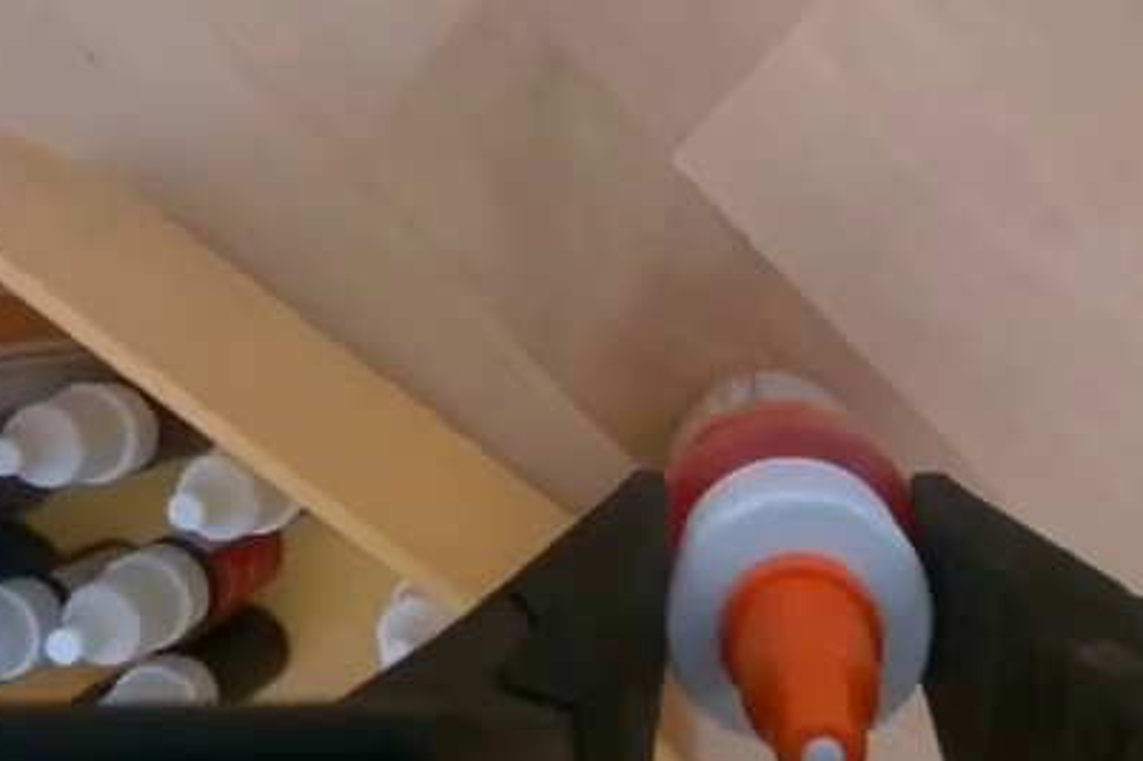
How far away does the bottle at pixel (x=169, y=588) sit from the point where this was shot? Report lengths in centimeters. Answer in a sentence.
In camera coordinates, the bottle at pixel (x=169, y=588) has a depth of 16.3 cm.

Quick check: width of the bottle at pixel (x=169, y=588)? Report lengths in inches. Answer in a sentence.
The estimated width of the bottle at pixel (x=169, y=588) is 0.7 in.

